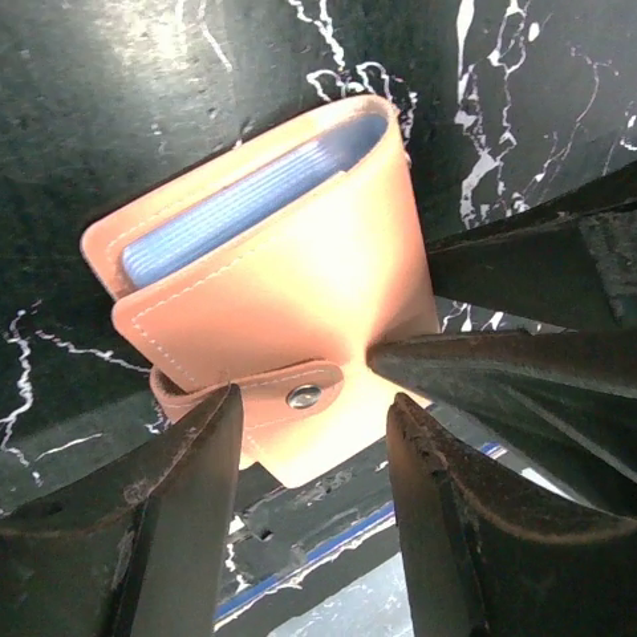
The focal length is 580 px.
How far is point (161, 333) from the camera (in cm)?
12.4
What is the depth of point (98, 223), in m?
0.12
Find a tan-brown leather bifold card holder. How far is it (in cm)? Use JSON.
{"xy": [260, 262], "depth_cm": 12.4}
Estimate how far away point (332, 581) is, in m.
0.30
